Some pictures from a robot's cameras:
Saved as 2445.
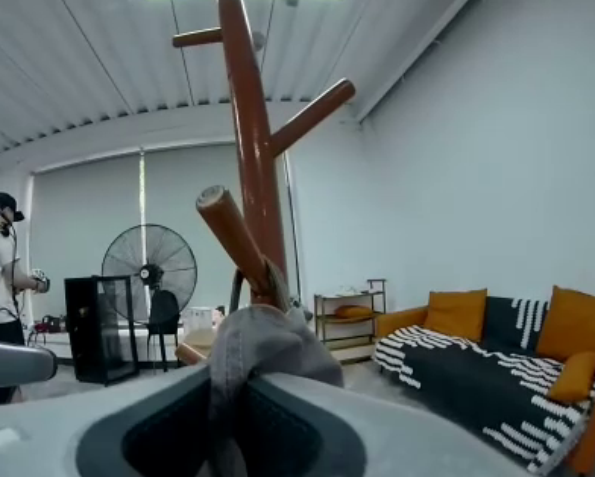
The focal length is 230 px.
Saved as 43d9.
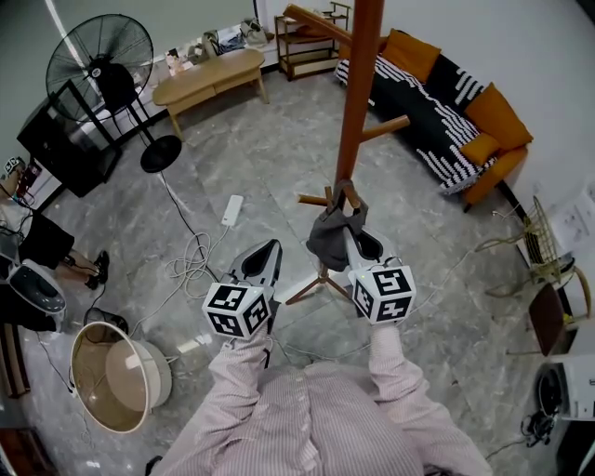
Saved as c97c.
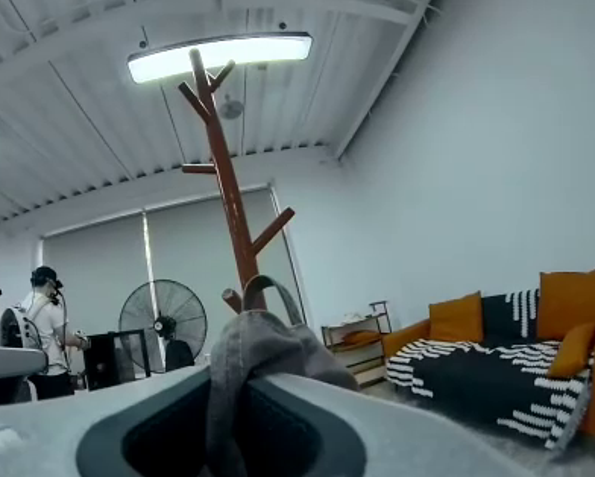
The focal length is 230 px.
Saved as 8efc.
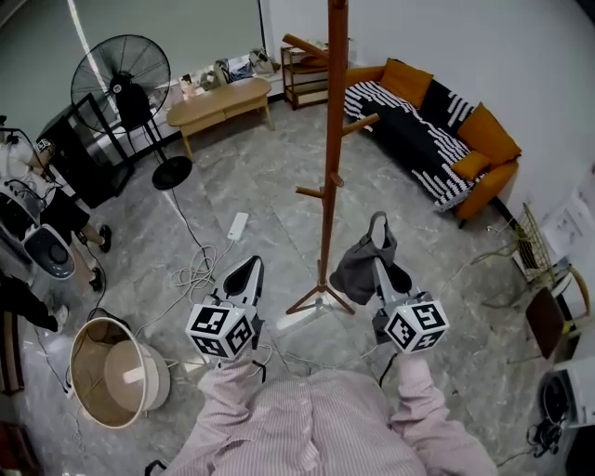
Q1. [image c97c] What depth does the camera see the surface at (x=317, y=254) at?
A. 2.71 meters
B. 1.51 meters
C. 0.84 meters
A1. A

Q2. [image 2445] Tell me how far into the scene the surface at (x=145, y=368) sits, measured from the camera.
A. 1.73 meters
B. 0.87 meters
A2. A

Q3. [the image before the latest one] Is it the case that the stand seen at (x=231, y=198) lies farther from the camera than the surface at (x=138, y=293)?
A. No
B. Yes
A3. A

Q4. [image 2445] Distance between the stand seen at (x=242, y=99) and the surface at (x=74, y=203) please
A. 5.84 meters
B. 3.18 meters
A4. B

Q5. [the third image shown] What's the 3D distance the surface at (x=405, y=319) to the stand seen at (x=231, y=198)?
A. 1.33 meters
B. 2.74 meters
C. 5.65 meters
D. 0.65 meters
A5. B

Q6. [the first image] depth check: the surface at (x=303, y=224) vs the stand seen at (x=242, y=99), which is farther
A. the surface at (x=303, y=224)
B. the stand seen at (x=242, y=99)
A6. A

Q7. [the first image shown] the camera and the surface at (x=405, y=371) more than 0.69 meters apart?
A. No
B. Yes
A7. B

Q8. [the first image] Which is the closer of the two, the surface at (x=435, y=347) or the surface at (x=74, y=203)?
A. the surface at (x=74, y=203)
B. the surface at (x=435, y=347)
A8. B

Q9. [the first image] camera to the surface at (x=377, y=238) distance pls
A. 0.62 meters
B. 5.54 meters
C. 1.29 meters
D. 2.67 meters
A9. D

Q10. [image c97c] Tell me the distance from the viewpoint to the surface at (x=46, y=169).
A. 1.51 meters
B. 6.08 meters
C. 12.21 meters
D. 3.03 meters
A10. A

